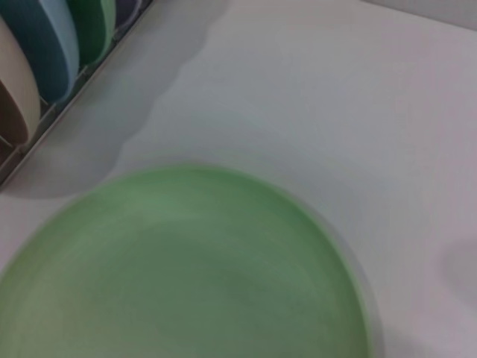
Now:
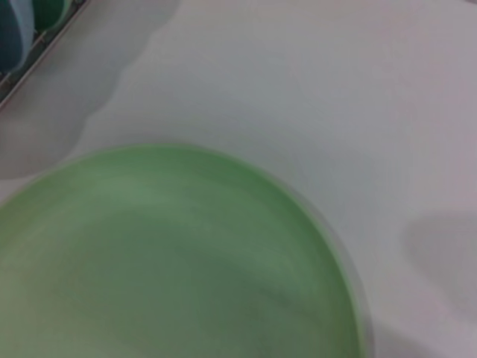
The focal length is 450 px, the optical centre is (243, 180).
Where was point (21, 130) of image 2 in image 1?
[65, 153]
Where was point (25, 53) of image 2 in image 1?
[71, 82]
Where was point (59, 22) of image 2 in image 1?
[99, 58]
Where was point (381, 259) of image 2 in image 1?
[392, 270]
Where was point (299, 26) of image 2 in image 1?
[315, 56]
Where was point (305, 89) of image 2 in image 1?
[321, 113]
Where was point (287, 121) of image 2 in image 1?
[303, 143]
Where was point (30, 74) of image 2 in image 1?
[73, 104]
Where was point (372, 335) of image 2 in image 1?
[382, 340]
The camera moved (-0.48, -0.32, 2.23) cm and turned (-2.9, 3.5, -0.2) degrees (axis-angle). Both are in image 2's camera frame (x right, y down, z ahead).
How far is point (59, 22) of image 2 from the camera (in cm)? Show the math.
Same point in image 1: (99, 58)
Lens distortion: small
With the camera's turn undone = (99, 58) rotated by (2.9, -3.5, 0.2) degrees = (66, 30)
Shift in y = 30 - 22 = 8 px, too small to triangulate
Depth ≈ 26.1 cm
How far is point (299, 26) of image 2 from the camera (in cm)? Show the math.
Same point in image 1: (315, 56)
Lens distortion: small
With the camera's turn undone = (315, 56) rotated by (2.9, -3.5, 0.2) degrees = (288, 32)
Shift in x = 288 - 299 = -11 px
Pixels from centre = 288 - 243 = 45 px
Depth = (focal length · move right - pixels from centre · move ahead) / shift = (450 · (-0.48) - 45 · 2.23) / (-11) = (-216 - 100.35) / (-11) = -316.35 / (-11) = 28.8 cm
